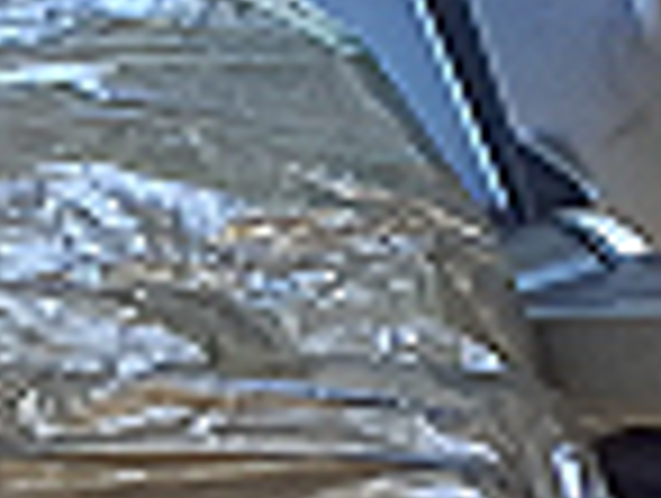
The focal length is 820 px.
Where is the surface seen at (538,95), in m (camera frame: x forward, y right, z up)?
(0.522, 0.132, 0.098)

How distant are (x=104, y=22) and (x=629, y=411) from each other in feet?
0.554

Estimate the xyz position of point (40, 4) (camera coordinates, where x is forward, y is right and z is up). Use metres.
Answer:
(0.211, -0.075, 0.063)

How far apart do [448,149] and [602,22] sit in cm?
14.1

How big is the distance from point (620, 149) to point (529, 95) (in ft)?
0.237

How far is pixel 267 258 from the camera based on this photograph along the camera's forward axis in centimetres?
16.6

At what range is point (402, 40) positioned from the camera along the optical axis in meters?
0.538

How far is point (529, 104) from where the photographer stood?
1.702 ft

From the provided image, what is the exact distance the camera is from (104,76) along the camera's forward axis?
205 millimetres

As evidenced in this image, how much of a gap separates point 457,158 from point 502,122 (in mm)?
36

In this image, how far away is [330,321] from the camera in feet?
0.516

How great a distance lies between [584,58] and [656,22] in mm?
68

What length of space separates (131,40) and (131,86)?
0.017 m

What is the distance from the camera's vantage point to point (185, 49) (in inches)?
8.33

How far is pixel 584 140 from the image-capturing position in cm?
52.7

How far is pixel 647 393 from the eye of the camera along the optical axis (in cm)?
20.8

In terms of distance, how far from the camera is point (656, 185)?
21.30 inches

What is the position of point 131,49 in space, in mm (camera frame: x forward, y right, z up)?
(206, -50, 50)
